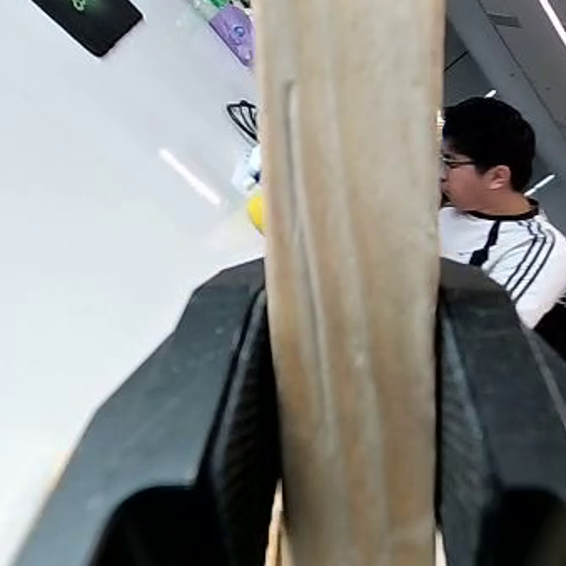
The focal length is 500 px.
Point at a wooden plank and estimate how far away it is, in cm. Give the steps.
Pixel: (348, 30)
Edge pixels: (267, 277), (436, 277)
Apparent size = 436 - 267 = 169 px
Real size ≈ 2.2 cm
Distance from the camera = focal length × real size / apparent size = 500 × 2.2 / 169 = 6.5 cm
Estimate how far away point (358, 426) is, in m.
0.07
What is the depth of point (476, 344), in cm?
6.5
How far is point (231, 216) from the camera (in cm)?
53.6
